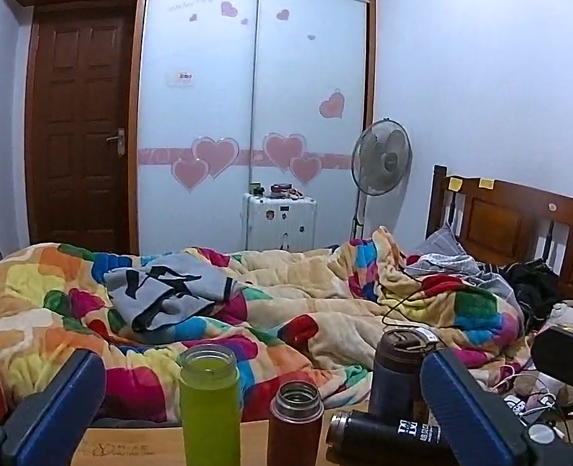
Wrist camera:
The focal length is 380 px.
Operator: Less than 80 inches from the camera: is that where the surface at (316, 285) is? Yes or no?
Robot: yes
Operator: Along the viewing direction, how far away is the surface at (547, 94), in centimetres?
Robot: 119.9 centimetres
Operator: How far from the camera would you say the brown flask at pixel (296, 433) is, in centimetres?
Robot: 37.0 centimetres
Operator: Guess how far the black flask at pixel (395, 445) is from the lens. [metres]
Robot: 0.403 metres
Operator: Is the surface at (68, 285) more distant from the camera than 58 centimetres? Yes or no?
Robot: yes
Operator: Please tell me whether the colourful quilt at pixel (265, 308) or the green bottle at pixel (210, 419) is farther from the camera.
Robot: the colourful quilt
